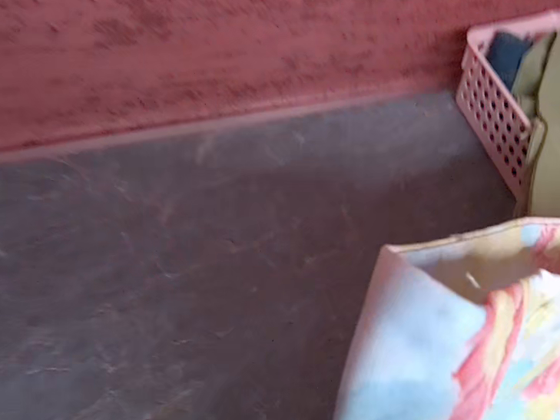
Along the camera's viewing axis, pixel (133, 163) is 52.1 cm out.
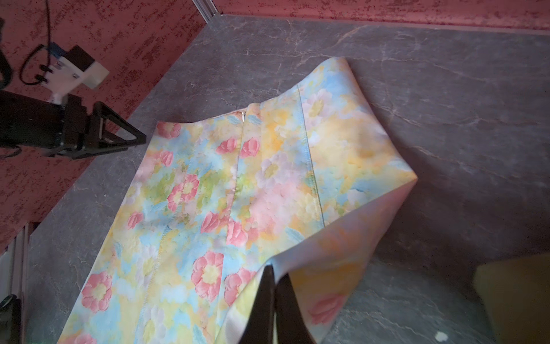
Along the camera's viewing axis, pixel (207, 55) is 46.1 cm out.
